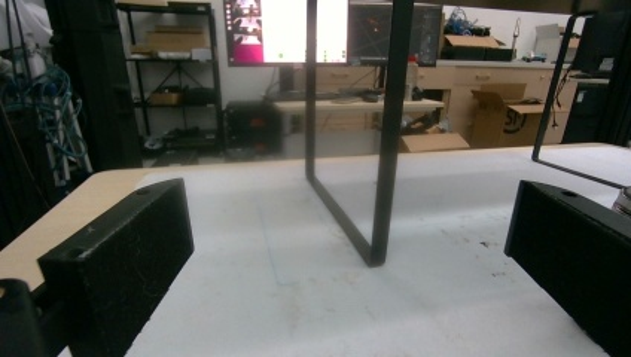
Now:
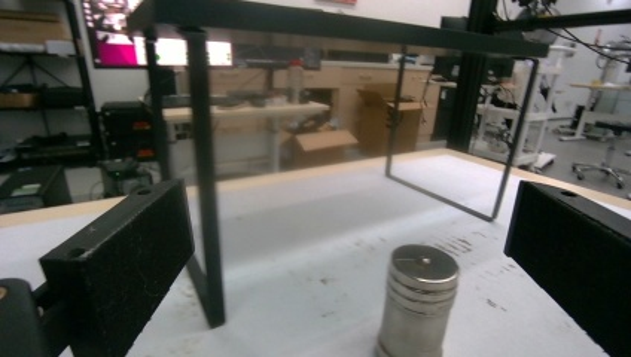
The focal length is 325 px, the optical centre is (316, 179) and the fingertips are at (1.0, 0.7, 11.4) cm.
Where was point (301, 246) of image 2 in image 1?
[449, 211]
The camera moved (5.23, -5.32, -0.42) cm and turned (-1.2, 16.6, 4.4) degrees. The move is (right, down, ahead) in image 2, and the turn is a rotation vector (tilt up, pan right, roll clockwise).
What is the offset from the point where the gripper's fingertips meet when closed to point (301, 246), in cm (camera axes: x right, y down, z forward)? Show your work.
Match in image 1: (449, 211)
Lens distortion: small
Corrected for the turn = (449, 211) rotated by (1.2, -16.6, -4.4) degrees = (350, 196)
Disparity in y = 196 − 246 = -50 px
Pixels from centre = 196 − 179 = 17 px
Depth = (focal length × move down − pixels from centre × move ahead) ÷ disparity = (325 × (-5.32) − 17 × (-0.42)) ÷ (-50) = (-1729 − (-7.14)) ÷ (-50) = -1721.86 ÷ (-50) = 34.4 cm
Right of the camera = (x − centre x) × depth ÷ focal length = (301 − 316) × 34.4 ÷ 325 = -1.6 cm
Down from the camera = (y − centre y) × depth ÷ focal length = (246 − 179) × 34.4 ÷ 325 = 7.1 cm
Offset = (right, down, depth) − fingertips = (-1.6, 7.1, 34.4) − (1.0, 0.7, 11.4) = (-2.6, 6.4, 23.0) cm
Between the fingers? no
